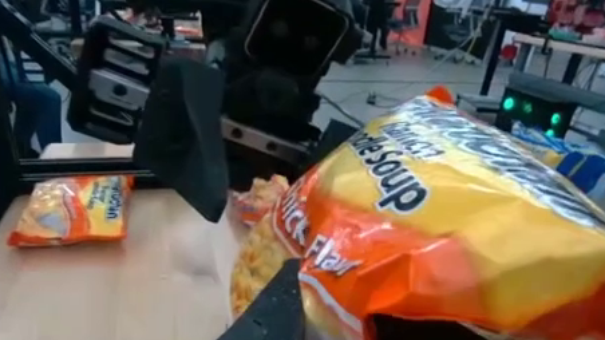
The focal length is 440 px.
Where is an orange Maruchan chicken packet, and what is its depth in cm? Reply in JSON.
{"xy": [74, 213], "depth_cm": 46.1}
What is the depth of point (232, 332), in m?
0.070
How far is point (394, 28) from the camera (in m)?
5.035
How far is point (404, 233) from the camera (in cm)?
7.5
